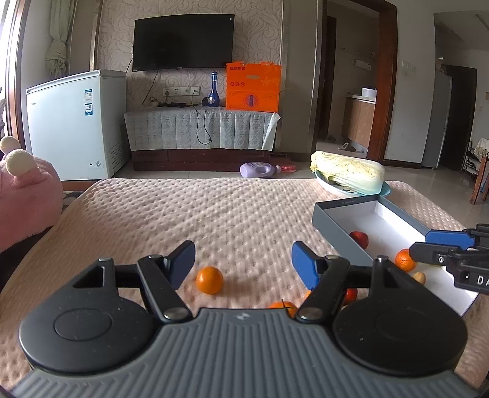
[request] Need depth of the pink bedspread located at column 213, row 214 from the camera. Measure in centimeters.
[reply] 41.5
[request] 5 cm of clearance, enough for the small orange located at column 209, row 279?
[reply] yep
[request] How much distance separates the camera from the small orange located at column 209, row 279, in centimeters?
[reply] 24.4
